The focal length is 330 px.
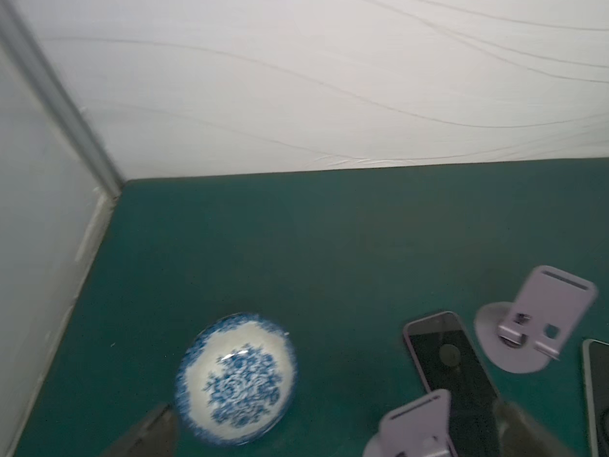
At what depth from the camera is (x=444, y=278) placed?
16.70 inches

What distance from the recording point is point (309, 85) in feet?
1.55

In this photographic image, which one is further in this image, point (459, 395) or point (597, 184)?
point (597, 184)

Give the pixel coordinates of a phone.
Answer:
[454, 387]

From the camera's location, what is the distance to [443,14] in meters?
0.41

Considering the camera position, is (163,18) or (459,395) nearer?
(459,395)

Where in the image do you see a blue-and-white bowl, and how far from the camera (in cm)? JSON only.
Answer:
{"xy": [235, 380], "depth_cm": 36.2}

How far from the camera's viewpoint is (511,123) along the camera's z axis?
517mm

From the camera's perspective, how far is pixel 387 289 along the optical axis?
42.3 cm

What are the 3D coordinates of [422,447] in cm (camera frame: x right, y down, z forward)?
(9.9, 17.0, 25.7)

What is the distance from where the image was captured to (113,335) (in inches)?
16.46

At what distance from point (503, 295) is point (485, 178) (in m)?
0.21

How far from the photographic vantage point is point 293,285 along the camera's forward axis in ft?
1.44

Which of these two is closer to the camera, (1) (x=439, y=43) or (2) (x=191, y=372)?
(2) (x=191, y=372)

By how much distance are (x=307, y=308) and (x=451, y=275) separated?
0.651 ft

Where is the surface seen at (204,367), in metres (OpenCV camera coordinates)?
(-0.104, 0.138, 0.353)

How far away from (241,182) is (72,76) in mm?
251

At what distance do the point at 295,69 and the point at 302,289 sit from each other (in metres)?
0.28

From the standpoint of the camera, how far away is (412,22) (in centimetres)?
41.5
